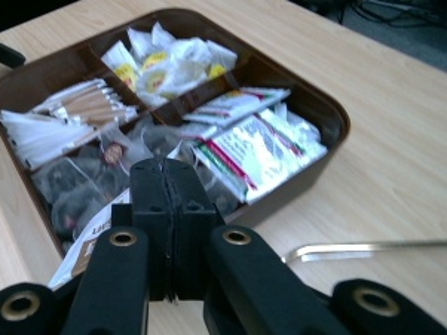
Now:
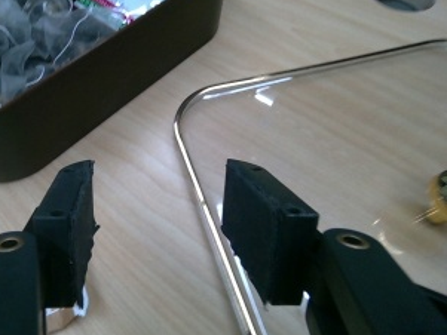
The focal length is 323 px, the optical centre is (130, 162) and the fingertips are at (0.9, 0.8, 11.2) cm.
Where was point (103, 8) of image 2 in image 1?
[223, 163]
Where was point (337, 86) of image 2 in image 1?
[442, 270]
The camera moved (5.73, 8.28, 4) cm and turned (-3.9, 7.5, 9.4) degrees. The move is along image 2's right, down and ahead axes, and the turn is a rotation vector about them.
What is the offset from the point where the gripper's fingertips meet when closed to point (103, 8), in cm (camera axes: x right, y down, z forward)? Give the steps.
Match in image 1: (223, 163)
Lens distortion: small
Without the rotation = (223, 163) rotated by (3.9, -7.5, -9.4) degrees = (176, 130)
Parallax in y = 130 - 8 = 122 px
Pixels from centre = 130 - 162 = -32 px
Depth = (focal length * move down - pixels from centre * move ahead) / parallax = (323 * 8.28 - (-32) * 4) / 122 = (2674.44 - (-128)) / 122 = 2802.44 / 122 = 23.0 cm
Right of the camera ≈ -2.0 cm
Down from the camera ≈ -11.1 cm
Offset = (right, down, depth) - fingertips = (-2.0, -11.1, 23.0) - (0.9, 0.8, 11.2) = (-2.9, -11.9, 11.8) cm
If I closed now, would that point be between the fingertips? no
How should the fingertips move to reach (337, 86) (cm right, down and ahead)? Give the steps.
Match in image 1: (442, 270)
Lens distortion: small
Without the rotation = (442, 270) rotated by (3.9, -7.5, -9.4) degrees = (375, 194)
Parallax in y = 194 - 86 = 108 px
Pixels from centre = 194 - 162 = 32 px
Depth = (focal length * move down - pixels from centre * move ahead) / parallax = (323 * 8.28 - 32 * 4) / 108 = (2674.44 - 128) / 108 = 2546.44 / 108 = 23.6 cm
Right of the camera ≈ 15.3 cm
Down from the camera ≈ -5.6 cm
Offset = (right, down, depth) - fingertips = (15.3, -5.6, 23.6) - (0.9, 0.8, 11.2) = (14.4, -6.4, 12.4) cm
If I closed now, would that point be between the fingertips? no
